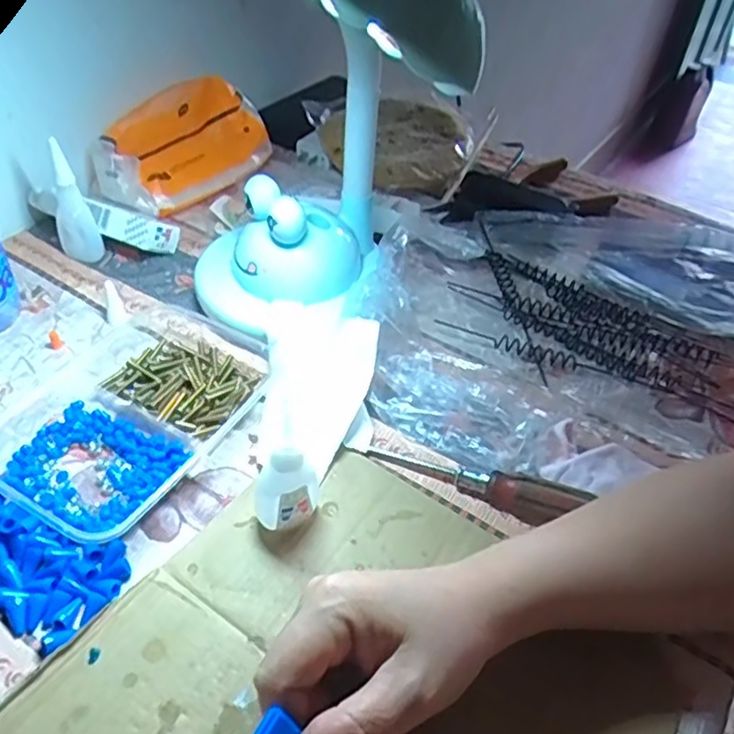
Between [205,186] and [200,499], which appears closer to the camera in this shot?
[200,499]

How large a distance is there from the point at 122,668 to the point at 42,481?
0.124m

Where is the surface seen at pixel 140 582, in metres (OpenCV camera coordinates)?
(-0.116, 0.110, 0.345)

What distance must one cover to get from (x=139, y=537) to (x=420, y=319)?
256mm

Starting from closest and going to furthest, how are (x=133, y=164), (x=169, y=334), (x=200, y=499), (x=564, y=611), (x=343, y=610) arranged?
1. (x=343, y=610)
2. (x=564, y=611)
3. (x=200, y=499)
4. (x=169, y=334)
5. (x=133, y=164)

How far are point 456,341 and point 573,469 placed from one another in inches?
5.52

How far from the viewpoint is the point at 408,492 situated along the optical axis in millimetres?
401

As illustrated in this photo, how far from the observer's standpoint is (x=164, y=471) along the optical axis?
15.15 inches

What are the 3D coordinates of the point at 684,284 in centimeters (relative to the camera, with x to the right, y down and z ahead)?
(24.7, -6.4, 52.8)

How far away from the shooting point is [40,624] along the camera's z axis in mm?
325

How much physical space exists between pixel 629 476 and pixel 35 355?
15.80 inches

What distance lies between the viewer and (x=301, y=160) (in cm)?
70.1

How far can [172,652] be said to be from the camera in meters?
0.321

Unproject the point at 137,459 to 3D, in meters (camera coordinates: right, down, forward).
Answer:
(-0.134, 0.054, 0.394)

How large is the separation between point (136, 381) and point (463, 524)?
0.740 feet

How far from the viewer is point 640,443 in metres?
0.444

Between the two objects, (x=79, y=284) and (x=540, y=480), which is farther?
(x=79, y=284)

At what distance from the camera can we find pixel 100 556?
0.352 meters

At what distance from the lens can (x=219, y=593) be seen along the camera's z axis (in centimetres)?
34.5

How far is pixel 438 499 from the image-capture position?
0.404 metres

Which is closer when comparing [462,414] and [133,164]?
[462,414]

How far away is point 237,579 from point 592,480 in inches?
8.40

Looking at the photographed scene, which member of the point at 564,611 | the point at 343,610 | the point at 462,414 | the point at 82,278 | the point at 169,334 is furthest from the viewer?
the point at 82,278
